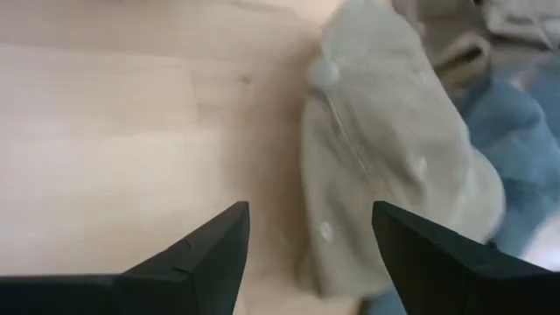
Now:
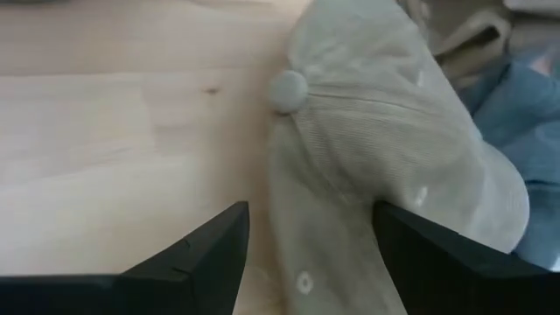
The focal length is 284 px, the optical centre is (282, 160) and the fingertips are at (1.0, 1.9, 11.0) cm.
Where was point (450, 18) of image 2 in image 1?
[442, 37]
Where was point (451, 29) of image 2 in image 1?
[443, 45]
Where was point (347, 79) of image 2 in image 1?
[368, 71]
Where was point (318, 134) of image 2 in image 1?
[345, 110]
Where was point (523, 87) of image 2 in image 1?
[502, 98]
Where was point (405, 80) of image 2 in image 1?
[411, 74]
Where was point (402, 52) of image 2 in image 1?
[409, 56]
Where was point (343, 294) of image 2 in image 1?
[357, 242]
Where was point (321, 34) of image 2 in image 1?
[348, 35]
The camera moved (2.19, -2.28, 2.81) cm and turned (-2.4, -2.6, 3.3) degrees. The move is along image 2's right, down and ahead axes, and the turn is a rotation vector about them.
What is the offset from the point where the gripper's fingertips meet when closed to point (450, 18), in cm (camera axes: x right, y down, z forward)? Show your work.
Same point in image 1: (442, 37)
Lens distortion: small
Without the rotation = (442, 37) rotated by (2.4, 2.6, -3.3) degrees = (455, 9)
Shift in y = 9 - 18 = -9 px, too small to triangulate
Estimated depth: about 23.0 cm
Right of the camera: about 13.8 cm
Down from the camera: about -11.6 cm
From the fingertips = (right, down, depth) - fingertips = (13.8, -11.6, 23.0) - (1.0, 1.9, 11.0) = (12.8, -13.5, 12.0) cm
If I closed now, would that point be between the fingertips? no
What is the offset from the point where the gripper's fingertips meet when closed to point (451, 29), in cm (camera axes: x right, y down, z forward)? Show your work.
Same point in image 1: (443, 45)
Lens distortion: small, but there's too little parallax to triangulate reliably
Estimated depth: about 22.9 cm
Right of the camera: about 13.9 cm
Down from the camera: about -10.7 cm
From the fingertips = (right, down, depth) - fingertips = (13.9, -10.7, 22.9) - (1.0, 1.9, 11.0) = (12.9, -12.6, 11.9) cm
If I closed now, would that point be between the fingertips? no
